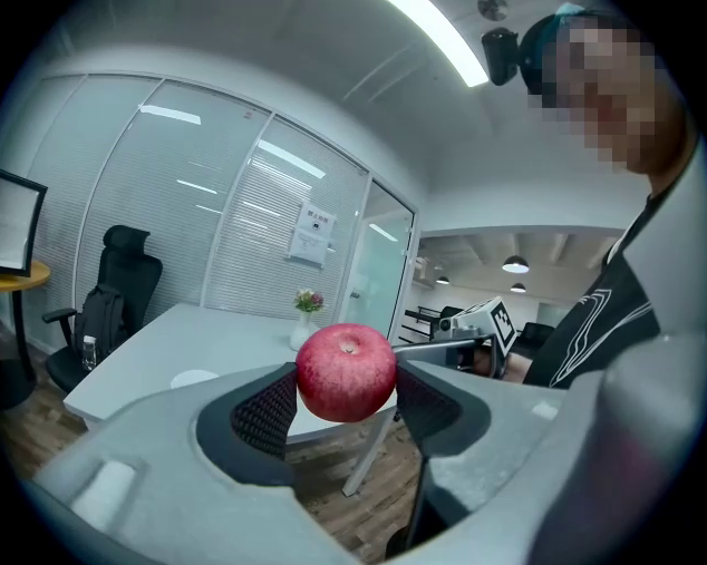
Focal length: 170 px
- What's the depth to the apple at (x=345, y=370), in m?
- It's 0.081 m away.
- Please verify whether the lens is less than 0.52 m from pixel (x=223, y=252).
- no
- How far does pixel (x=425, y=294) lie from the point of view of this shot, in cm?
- Looks like 565.3 cm.
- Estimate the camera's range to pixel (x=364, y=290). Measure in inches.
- It's about 72.6 in away.
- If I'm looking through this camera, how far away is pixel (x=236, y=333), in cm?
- Roughly 75.3 cm from the viewpoint.
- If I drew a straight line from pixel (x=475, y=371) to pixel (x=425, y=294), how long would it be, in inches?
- I get 236.2 in.
